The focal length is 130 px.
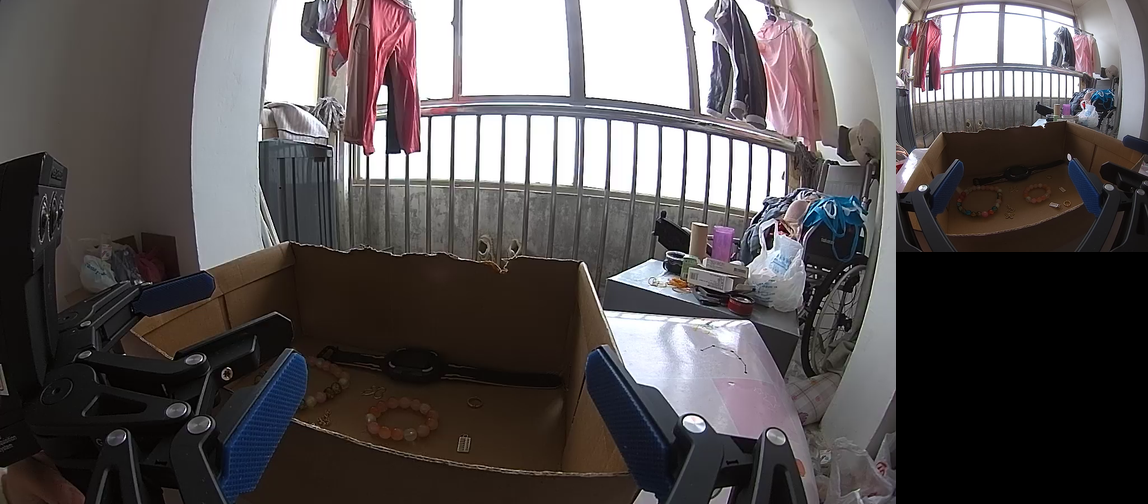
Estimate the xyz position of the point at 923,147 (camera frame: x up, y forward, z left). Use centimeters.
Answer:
(-28.4, 135.2, 127.6)

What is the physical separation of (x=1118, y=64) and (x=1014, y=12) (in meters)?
1.903

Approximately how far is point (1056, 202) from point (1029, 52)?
7.403 feet

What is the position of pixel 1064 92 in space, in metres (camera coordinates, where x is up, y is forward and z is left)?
(0.575, 2.132, -0.729)

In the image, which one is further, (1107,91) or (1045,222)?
(1107,91)

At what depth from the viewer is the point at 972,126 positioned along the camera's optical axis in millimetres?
1930

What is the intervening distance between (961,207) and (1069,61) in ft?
5.650

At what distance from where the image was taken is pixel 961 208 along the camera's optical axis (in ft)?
0.624

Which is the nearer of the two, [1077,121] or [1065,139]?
[1065,139]

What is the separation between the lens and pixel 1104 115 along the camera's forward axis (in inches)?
53.62

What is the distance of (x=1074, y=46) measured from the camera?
1662 mm

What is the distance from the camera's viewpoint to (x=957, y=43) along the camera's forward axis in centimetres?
164.2

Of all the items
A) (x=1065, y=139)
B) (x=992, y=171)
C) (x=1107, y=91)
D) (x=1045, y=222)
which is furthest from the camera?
(x=1107, y=91)

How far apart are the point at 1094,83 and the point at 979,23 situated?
2125 millimetres

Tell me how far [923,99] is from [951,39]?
1096mm

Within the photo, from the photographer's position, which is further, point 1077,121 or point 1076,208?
point 1077,121

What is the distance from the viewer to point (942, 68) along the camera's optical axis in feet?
5.374

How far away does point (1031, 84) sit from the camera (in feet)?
6.484

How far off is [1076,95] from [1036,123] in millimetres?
885

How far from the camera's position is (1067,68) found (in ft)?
4.922

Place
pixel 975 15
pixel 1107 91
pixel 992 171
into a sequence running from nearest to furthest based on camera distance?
pixel 992 171 → pixel 1107 91 → pixel 975 15

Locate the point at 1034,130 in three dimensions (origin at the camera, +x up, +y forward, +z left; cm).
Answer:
(-1.1, 32.6, -3.1)

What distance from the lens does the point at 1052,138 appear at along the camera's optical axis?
35.2 cm
